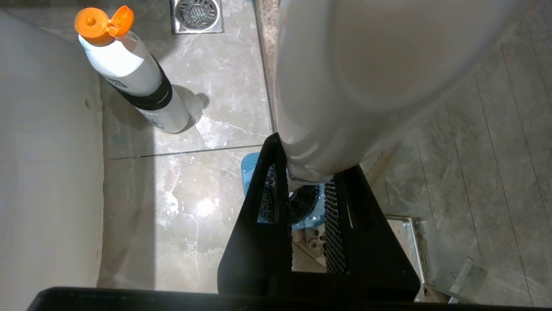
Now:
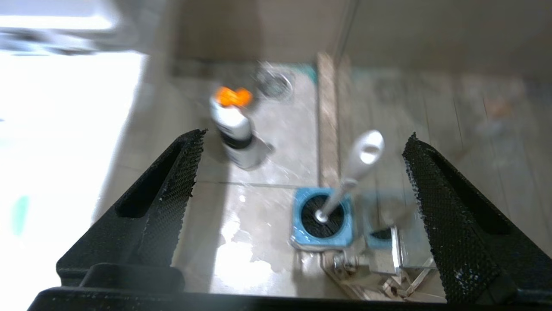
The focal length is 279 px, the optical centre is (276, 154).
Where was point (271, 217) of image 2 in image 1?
[218, 189]
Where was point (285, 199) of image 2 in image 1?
[233, 164]
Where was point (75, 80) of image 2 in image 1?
out of view
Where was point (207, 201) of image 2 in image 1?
[128, 183]
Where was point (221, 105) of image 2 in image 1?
[90, 40]
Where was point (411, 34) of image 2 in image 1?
out of view
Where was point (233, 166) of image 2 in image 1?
[156, 131]
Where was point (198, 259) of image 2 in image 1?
[131, 261]
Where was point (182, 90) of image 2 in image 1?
[60, 30]
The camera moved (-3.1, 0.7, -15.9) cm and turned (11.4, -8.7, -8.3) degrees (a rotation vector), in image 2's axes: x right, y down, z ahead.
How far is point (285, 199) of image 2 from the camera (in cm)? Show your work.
Match in image 1: (233, 164)
Lens distortion: small
Corrected for the turn = (233, 164) rotated by (-11.4, 8.7, 8.3) degrees = (270, 217)
Shift in y = 217 - 199 = 18 px
Pixels from centre = 217 - 154 = 63 px
Depth = (focal length * move down - pixels from centre * move ahead) / shift = (279 * 0.7 - 63 * (-15.9)) / 18 = (195.3 - (-1001.7)) / 18 = 1197 / 18 = 66.5 cm
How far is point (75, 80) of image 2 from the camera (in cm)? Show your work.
Match in image 1: out of view, so can't triangulate
Depth by eye ≈ 28.6 cm
